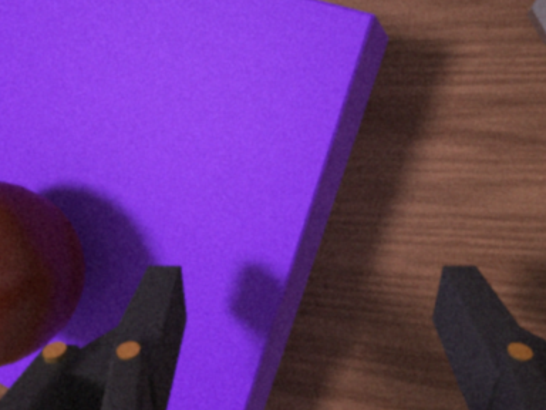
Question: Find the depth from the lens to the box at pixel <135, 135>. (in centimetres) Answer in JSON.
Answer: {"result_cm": 16.2}

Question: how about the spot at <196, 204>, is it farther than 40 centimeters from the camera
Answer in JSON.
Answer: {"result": false}

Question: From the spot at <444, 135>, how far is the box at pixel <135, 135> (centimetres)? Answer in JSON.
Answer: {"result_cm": 10.3}

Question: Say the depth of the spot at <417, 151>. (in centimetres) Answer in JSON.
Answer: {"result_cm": 17.7}

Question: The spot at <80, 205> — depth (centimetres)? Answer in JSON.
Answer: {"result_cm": 17.3}

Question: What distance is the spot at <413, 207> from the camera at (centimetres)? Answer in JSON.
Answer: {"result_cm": 18.1}

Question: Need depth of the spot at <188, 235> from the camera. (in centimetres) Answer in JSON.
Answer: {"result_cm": 16.2}

